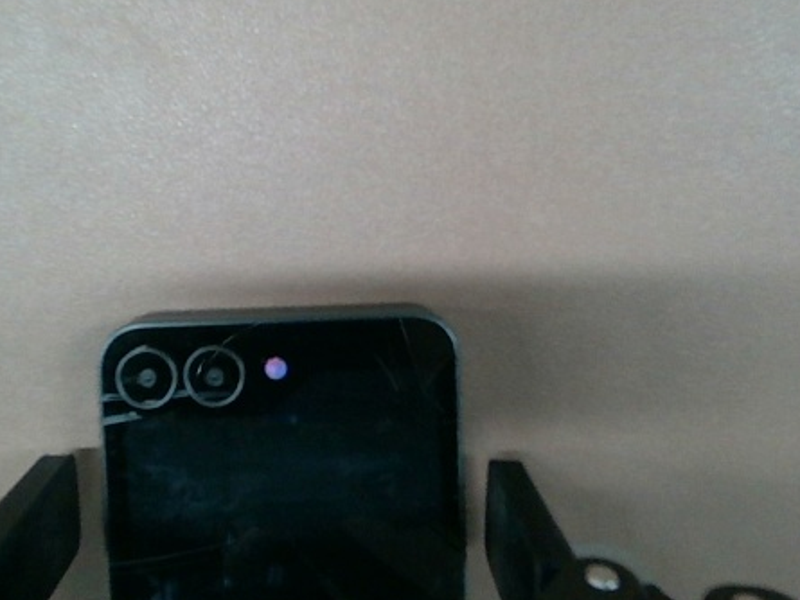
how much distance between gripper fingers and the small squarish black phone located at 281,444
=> The gap is 0.033 m.
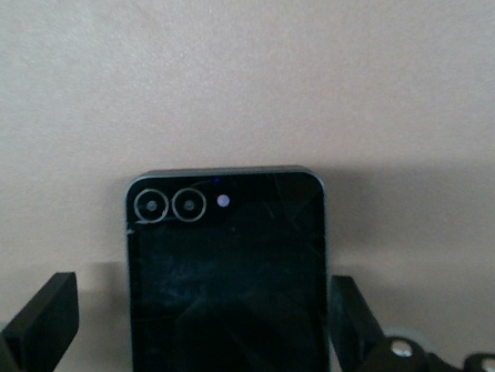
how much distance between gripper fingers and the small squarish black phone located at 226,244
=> The gap is 0.025 m.
